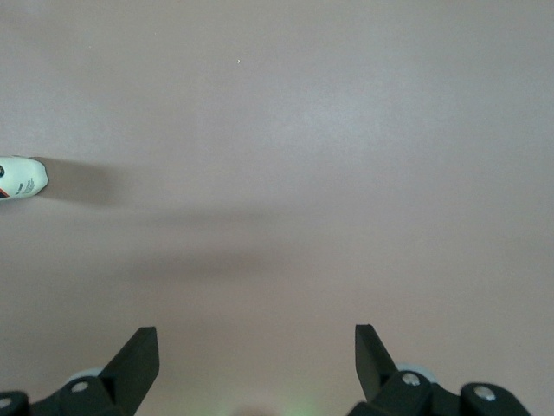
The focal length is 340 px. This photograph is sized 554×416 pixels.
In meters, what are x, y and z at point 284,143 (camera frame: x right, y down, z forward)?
(0.009, -0.120, 0.609)

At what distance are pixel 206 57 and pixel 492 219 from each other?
60.6 cm

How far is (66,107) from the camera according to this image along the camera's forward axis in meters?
0.60

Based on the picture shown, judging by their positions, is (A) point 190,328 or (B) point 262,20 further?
(A) point 190,328

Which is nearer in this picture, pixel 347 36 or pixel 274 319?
pixel 347 36

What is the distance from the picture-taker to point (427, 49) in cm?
58.4

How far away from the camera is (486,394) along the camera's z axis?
9.4 centimetres

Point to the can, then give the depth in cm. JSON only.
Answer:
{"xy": [18, 178], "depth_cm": 53.3}

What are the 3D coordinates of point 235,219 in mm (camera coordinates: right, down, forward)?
(-81, 19, 629)

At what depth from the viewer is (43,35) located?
22.86 inches

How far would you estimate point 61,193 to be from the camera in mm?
622

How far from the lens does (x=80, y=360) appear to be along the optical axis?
673 mm

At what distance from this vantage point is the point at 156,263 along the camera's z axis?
0.64 m

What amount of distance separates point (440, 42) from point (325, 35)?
0.20m

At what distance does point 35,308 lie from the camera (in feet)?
2.15

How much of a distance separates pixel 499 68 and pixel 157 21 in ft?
1.99

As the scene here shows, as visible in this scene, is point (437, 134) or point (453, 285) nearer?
point (437, 134)

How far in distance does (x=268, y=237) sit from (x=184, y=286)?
0.19 metres
